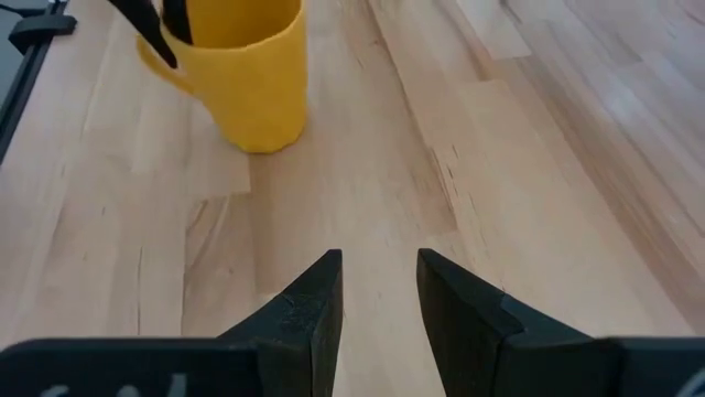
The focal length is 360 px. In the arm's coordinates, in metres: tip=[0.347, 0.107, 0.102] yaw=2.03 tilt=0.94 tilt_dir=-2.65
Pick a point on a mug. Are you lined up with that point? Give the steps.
Mug: at (243, 73)
Spot straight below the gripper: (374, 342)
Error right in the image ≈ -0.075 m
Error up in the image ≈ 0.134 m
Image right, in the arm's axes = (cos(yaw), sin(yaw)) = (cos(2.03), sin(2.03)) = (-0.443, 0.896)
Image up, in the arm's axes = (-sin(yaw), cos(yaw)) = (-0.896, -0.443)
Move = error right × image right + error up × image up = -0.075 × (-0.443, 0.896) + 0.134 × (-0.896, -0.443) = (-0.087, -0.127) m
Goal = tip + move = (0.347, 0.107) + (-0.087, -0.127) = (0.260, -0.020) m
Length of the move = √((-0.087)² + (-0.127)²) = 0.154 m
Lined up (within 0.02 m)? 0.154 ≥ 0.02, so no
